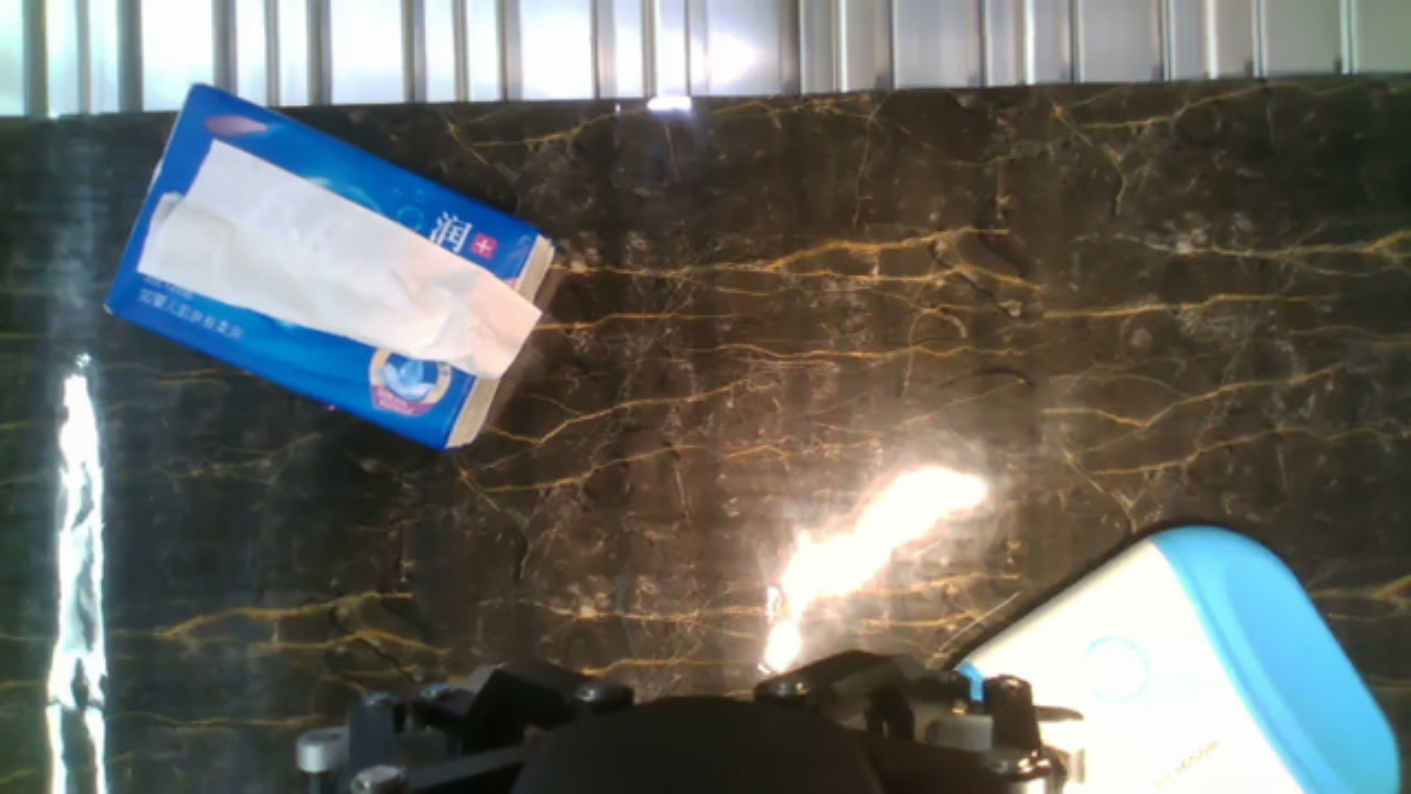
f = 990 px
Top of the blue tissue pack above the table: 48 mm
